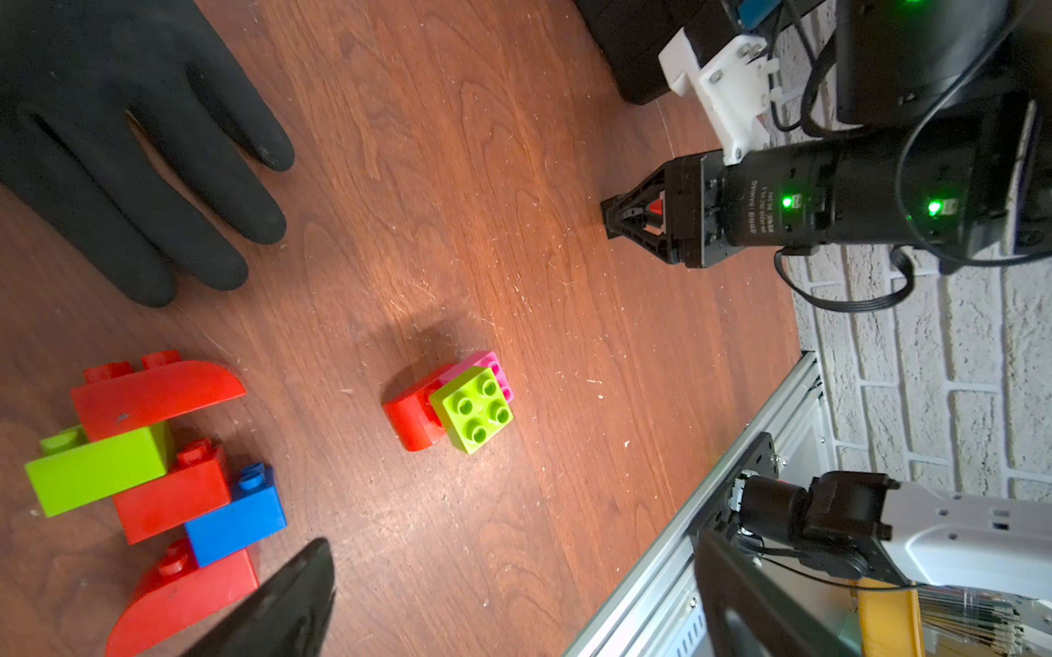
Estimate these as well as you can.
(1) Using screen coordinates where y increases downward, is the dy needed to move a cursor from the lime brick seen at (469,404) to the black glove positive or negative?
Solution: Negative
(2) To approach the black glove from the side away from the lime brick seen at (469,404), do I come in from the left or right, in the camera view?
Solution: Left
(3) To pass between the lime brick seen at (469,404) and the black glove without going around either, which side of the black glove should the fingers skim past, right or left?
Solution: Right
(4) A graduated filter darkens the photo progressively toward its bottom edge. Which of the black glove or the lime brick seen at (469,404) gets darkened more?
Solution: The lime brick
